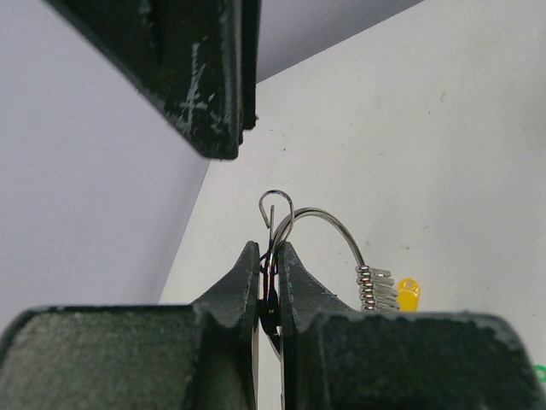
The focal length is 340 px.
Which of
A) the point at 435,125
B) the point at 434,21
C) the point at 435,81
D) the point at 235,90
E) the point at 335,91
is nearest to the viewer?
the point at 235,90

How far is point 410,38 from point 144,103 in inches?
21.31

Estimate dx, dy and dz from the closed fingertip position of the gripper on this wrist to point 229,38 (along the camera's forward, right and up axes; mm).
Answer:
(-58, -12, 64)

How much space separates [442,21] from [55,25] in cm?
66.4

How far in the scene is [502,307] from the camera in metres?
0.282

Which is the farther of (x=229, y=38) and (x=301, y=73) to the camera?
(x=301, y=73)

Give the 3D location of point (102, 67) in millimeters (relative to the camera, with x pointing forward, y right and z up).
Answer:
(671, -346, 286)

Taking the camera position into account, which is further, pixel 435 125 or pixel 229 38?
pixel 435 125

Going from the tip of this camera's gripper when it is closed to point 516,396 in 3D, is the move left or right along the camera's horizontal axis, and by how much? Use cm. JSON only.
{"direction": "right", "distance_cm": 2.2}

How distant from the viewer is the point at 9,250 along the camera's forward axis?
1.819ft

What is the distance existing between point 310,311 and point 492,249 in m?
0.301

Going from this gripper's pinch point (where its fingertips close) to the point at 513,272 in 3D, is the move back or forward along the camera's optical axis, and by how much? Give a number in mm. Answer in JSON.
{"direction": "forward", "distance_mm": 138}

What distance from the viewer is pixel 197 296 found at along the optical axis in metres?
0.607

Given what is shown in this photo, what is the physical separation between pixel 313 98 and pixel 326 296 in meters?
0.571

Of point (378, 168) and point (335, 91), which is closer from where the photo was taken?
point (378, 168)

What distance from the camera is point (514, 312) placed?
0.276 metres

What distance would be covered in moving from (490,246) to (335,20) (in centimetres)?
53.6

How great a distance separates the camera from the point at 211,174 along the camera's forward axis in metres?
0.774

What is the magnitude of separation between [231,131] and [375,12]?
2.097 ft

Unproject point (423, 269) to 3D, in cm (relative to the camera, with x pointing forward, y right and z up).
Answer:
(34.2, 15.5, -6.3)

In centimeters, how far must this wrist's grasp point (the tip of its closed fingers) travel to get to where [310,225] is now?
33.6

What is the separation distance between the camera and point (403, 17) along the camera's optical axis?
0.530 meters

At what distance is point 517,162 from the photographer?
32.1 centimetres

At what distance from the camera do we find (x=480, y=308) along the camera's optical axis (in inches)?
11.54

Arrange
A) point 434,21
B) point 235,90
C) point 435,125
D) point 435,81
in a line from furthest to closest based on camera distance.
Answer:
point 434,21 > point 435,81 > point 435,125 > point 235,90

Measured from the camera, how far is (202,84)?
0.322ft

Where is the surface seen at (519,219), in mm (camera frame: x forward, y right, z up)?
(301, 223, -10)
